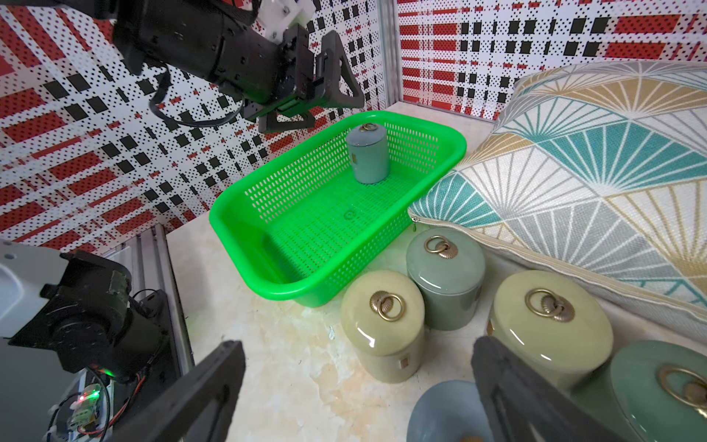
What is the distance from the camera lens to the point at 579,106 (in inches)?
10.07

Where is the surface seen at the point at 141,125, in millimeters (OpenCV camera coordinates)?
(-393, -158, 455)

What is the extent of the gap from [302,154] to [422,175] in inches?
9.21

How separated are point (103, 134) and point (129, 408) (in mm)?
409

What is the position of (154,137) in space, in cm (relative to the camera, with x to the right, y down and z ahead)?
(-38.5, -14.3, 47.5)

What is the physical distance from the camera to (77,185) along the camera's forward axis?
0.435 metres

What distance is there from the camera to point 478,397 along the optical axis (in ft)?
0.562

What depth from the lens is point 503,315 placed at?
0.210m

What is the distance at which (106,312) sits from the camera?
0.250 m

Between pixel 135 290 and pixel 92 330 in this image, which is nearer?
pixel 92 330

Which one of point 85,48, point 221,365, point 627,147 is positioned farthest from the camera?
point 85,48

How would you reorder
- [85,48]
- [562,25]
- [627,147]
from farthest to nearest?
[562,25], [85,48], [627,147]

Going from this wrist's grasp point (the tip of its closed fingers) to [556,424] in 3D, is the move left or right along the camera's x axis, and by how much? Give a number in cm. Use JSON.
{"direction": "right", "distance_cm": 4.6}

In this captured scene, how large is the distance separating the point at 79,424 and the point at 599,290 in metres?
0.564

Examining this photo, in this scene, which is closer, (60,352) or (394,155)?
(60,352)

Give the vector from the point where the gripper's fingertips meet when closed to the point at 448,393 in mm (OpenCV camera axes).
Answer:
(68, 70, 85)

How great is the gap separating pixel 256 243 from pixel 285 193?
0.105 m

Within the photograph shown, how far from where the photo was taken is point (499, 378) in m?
0.077

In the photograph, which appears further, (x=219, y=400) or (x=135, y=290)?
(x=135, y=290)

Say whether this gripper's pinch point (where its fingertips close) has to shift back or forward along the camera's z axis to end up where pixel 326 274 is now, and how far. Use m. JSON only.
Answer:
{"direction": "forward", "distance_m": 0.169}

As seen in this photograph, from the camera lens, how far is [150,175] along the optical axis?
0.497m

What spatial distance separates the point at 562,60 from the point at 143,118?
2.625 feet

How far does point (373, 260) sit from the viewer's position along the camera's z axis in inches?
14.90

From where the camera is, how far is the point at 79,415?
28.2cm

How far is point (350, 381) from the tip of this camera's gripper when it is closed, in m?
0.217

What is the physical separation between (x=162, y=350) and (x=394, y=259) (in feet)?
1.094

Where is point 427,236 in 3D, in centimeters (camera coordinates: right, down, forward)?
(8.3, 2.0, 27.9)
